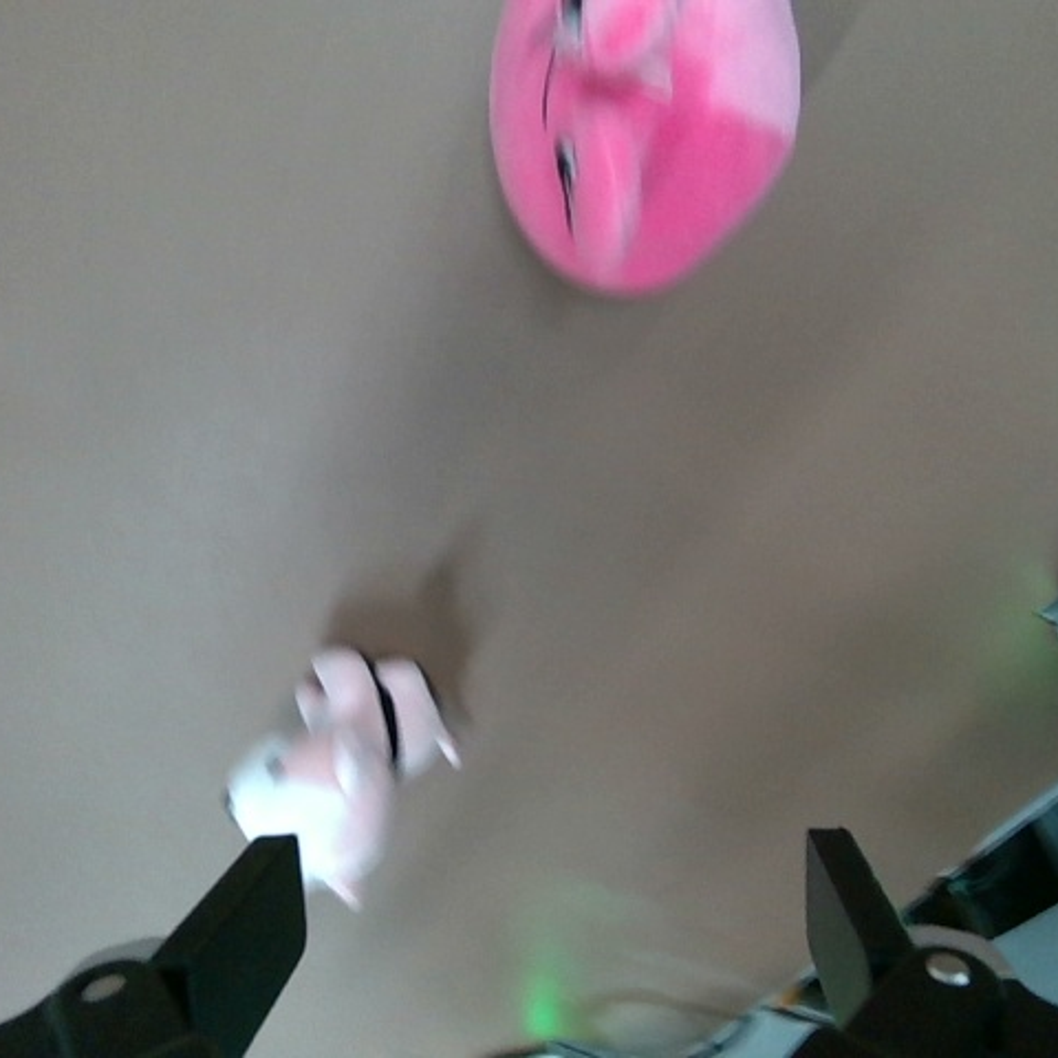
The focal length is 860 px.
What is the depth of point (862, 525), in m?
0.67
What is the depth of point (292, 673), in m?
0.72
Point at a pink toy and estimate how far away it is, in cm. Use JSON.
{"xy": [642, 115], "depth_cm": 34.7}
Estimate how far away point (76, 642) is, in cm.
69.0
